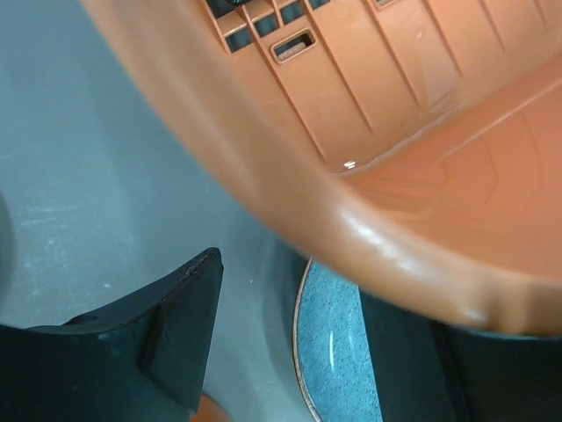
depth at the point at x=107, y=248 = 0.19m
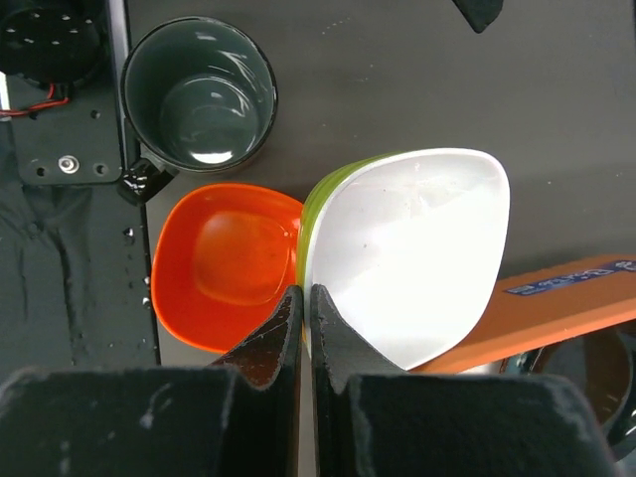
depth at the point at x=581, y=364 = 0.35m
